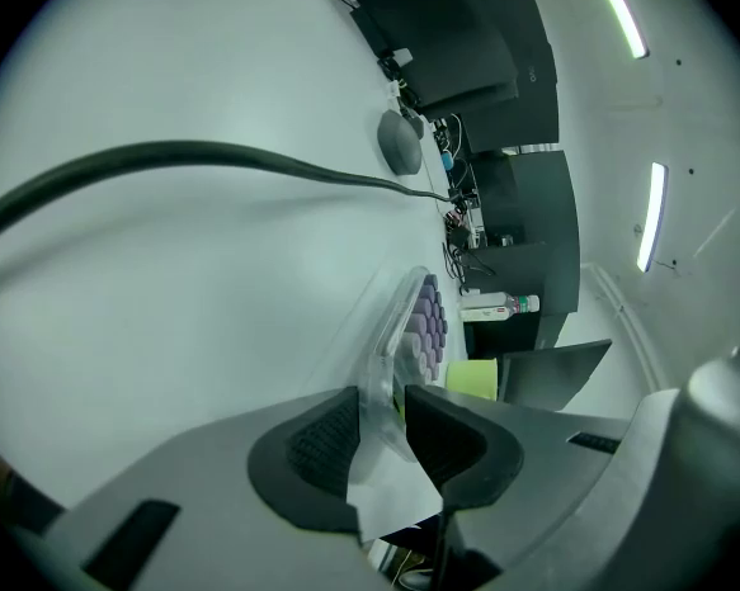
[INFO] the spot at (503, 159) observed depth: 47.2 cm
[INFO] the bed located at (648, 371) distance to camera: Not in view
